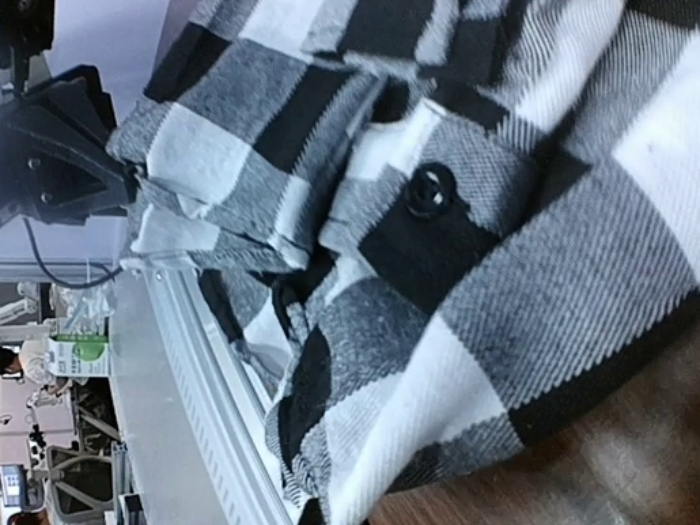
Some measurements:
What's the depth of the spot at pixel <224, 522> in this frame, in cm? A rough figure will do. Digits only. 29
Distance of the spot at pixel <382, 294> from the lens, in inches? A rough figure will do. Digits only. 4
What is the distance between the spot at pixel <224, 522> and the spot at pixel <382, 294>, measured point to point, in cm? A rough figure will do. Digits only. 28
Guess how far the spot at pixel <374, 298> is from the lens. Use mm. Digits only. 106
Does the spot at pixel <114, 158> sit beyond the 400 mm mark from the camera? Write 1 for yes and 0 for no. 0
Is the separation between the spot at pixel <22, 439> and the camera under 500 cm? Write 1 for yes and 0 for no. 1
